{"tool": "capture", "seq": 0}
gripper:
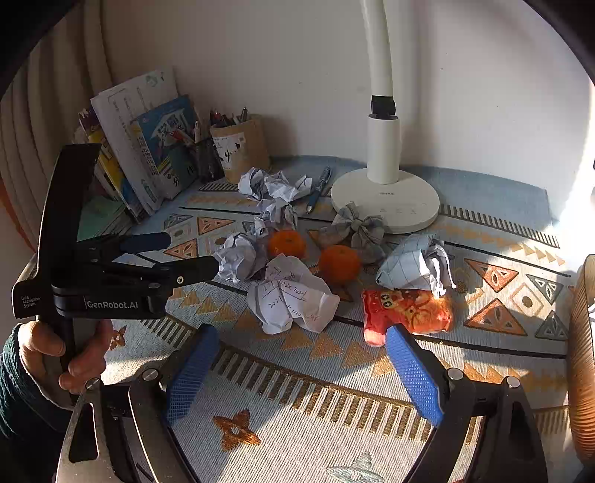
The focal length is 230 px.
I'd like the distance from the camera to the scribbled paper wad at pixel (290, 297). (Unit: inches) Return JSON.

{"answer_in": 6.5}

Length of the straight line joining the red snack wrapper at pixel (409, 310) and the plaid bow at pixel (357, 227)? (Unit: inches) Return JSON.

{"answer_in": 4.5}

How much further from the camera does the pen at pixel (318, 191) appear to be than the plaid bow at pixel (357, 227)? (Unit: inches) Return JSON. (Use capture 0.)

{"answer_in": 3.3}

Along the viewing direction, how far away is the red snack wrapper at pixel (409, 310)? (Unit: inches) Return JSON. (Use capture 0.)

{"answer_in": 6.7}

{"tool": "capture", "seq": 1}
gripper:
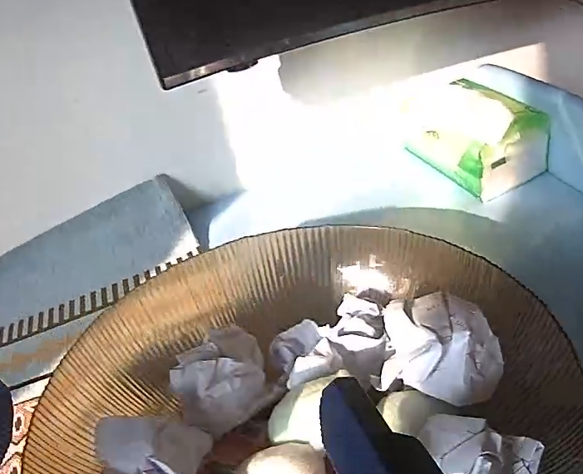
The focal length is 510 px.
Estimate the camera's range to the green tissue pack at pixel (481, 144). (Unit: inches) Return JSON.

{"answer_in": 16.1}

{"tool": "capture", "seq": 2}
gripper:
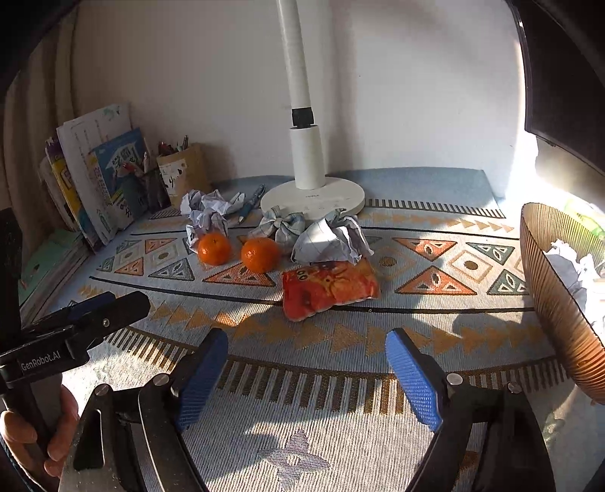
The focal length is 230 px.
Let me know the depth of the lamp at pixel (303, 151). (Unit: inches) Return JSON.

{"answer_in": 12.4}

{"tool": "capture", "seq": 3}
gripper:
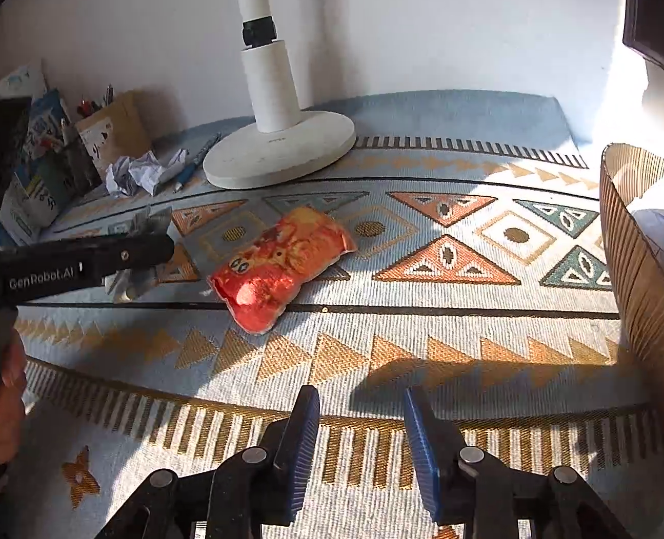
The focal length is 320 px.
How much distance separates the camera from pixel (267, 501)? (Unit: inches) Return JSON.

{"answer_in": 2.3}

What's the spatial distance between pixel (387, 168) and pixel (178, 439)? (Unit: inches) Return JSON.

{"answer_in": 9.6}

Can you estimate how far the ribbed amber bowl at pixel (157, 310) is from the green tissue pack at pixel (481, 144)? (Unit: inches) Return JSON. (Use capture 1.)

{"answer_in": 11.5}

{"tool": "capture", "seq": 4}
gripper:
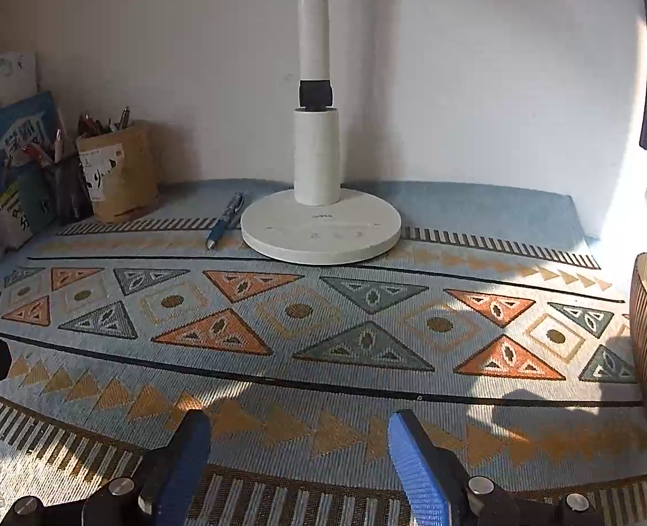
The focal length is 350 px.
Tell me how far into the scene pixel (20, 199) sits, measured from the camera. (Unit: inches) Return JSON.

{"answer_in": 14.1}

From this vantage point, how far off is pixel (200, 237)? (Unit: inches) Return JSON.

{"answer_in": 13.4}

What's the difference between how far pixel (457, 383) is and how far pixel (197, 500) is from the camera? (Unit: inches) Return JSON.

{"answer_in": 2.5}

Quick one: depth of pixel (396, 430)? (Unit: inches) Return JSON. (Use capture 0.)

{"answer_in": 4.9}

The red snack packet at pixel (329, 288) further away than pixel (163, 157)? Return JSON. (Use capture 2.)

{"answer": false}

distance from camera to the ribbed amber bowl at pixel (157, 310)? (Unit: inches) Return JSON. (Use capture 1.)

{"answer_in": 11.9}

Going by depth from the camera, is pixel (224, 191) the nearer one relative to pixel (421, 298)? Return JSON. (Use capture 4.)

{"answer": false}

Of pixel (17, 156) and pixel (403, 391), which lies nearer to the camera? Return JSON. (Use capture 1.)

{"answer": "pixel (403, 391)"}

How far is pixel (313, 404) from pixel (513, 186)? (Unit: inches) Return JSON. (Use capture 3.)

{"answer_in": 9.1}

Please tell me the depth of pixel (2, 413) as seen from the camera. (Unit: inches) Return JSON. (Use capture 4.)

{"answer_in": 5.7}

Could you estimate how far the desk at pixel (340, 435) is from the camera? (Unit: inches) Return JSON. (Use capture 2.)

{"answer_in": 4.6}

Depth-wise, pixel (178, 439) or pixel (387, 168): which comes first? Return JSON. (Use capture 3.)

{"answer": "pixel (178, 439)"}

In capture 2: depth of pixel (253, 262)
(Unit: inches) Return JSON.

{"answer_in": 9.0}

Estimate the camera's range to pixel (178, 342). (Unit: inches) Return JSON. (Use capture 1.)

{"answer_in": 12.2}

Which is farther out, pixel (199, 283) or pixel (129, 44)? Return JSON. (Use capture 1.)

{"answer": "pixel (129, 44)"}

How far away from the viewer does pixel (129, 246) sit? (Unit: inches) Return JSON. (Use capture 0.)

{"answer_in": 7.2}

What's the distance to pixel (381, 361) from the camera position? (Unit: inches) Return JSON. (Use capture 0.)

{"answer_in": 6.5}

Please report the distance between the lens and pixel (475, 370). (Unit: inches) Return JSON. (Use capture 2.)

{"answer_in": 5.0}

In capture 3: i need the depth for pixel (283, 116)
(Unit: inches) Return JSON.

{"answer_in": 12.0}

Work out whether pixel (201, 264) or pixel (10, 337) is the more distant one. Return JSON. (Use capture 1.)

{"answer": "pixel (10, 337)"}

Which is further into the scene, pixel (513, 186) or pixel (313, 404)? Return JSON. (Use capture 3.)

{"answer": "pixel (513, 186)"}

